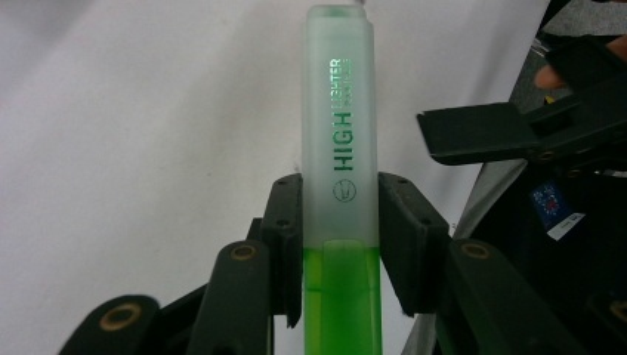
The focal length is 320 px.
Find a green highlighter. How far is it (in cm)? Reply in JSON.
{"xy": [340, 201], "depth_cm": 8.6}
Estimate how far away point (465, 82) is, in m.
0.222
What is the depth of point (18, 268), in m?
0.149
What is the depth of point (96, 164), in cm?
16.4
